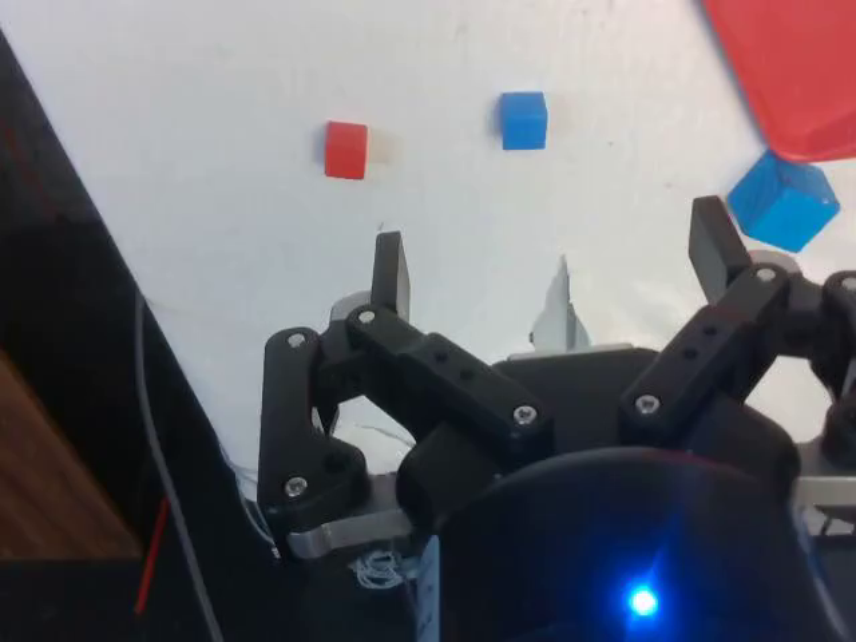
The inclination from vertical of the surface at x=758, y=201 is 2°.
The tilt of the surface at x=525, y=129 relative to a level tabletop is 1°.
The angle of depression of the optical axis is 42°.
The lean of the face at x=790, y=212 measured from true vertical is 87°.
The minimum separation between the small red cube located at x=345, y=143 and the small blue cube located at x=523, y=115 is 0.096 m.
